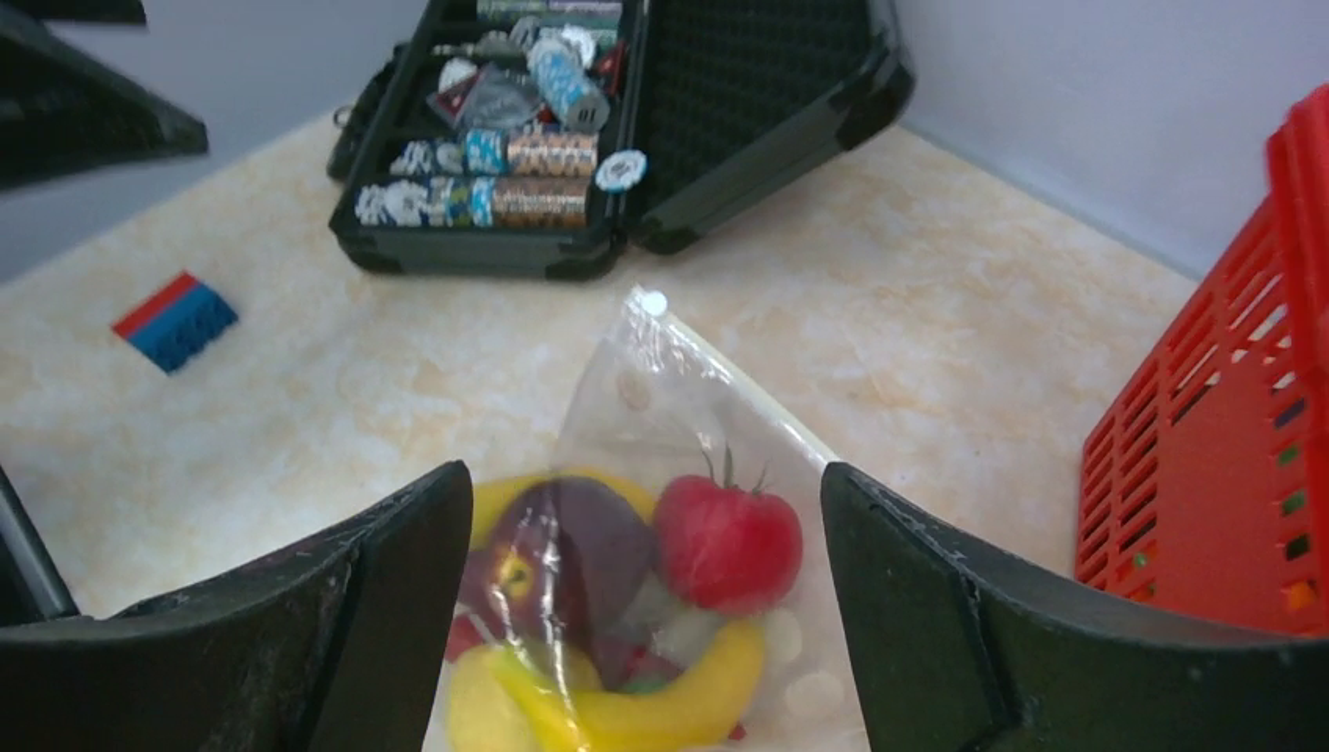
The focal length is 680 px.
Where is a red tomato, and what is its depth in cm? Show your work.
Position in the image: (726, 528)
Edge pixels: (656, 531), (798, 567)
Apparent size = √((798 - 656)² + (567 - 531)²) = 146 px
True size ≈ 7.5 cm
Distance = focal length × true size / apparent size = 680 × 7.5 / 146 = 34.9 cm
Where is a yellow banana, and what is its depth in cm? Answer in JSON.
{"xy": [676, 719], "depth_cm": 29.0}
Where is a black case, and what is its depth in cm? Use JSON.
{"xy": [768, 79], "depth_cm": 46.8}
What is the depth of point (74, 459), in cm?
45.2
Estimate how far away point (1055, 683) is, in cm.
6.3
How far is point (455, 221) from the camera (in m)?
0.489
